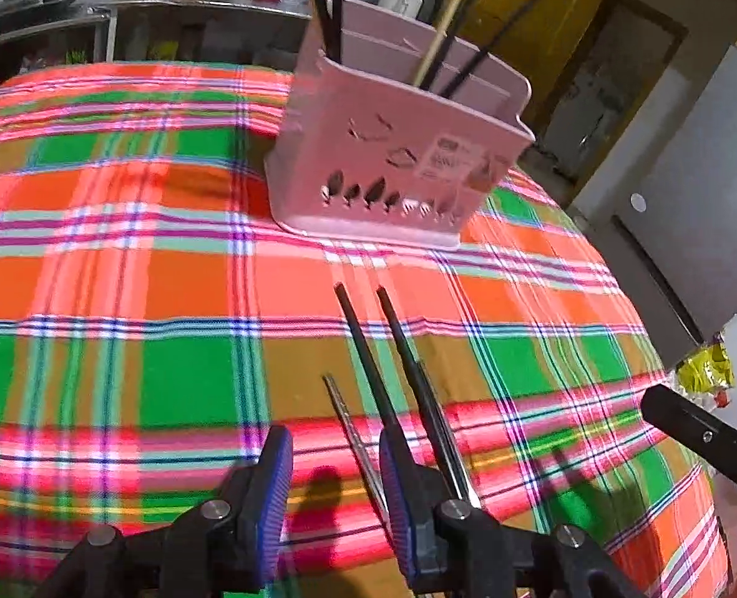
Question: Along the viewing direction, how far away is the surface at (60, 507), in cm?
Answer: Estimated at 9.0cm.

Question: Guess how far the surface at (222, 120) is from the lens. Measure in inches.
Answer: Roughly 11.0in from the viewpoint.

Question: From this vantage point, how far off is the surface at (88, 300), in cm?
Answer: Close to 14.7cm.

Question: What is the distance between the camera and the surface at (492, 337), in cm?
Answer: Roughly 24.0cm from the viewpoint.

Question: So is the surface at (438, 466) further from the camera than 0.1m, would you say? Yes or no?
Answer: Yes.

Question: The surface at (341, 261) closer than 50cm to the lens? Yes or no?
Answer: Yes.

